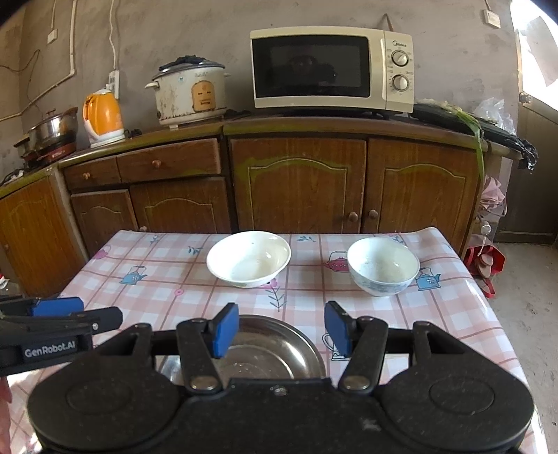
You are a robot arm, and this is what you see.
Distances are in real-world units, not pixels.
The spot at (286, 296) lies at a distance from the spot at (220, 144) of about 46.7 centimetres.
Relative to the camera, the spot at (329, 38) sits at a depth of 53.5 centimetres.
The depth of the spot at (427, 137) is 57.2 centimetres.
Looking at the spot at (220, 144) and the spot at (313, 273), the one further back is the spot at (220, 144).
Looking at the spot at (413, 150) and the spot at (434, 53), the one further back is the spot at (434, 53).
The distance of the spot at (329, 38) from the spot at (434, 53) is about 67.8 centimetres.
The distance separating the spot at (413, 150) and the spot at (427, 137) is roughly 5.6 centimetres.
